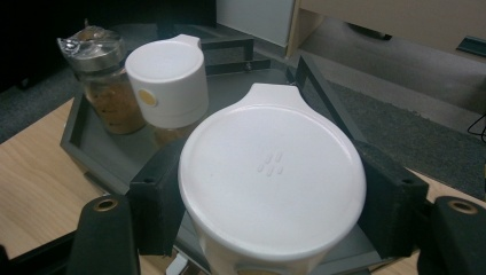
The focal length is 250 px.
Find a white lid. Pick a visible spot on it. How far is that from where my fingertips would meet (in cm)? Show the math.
Where the fingertips would meet: pixel (262, 152), depth ≈ 11.2 cm
White lid: pixel (272, 183), depth ≈ 7.8 cm
Ahead = object depth - fingertip depth = 7.8 - 11.2 = -3.4 cm
Right of the fingertips ≈ 0.0 cm
Down from the fingertips ≈ 0.8 cm
Straight-line distance = √(ahead² + right² + down²) = √((-3.4)² + 0.0² + 0.8²) = 3.5 cm
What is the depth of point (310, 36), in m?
2.02
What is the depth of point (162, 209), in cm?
7.2
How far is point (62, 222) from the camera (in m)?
0.38
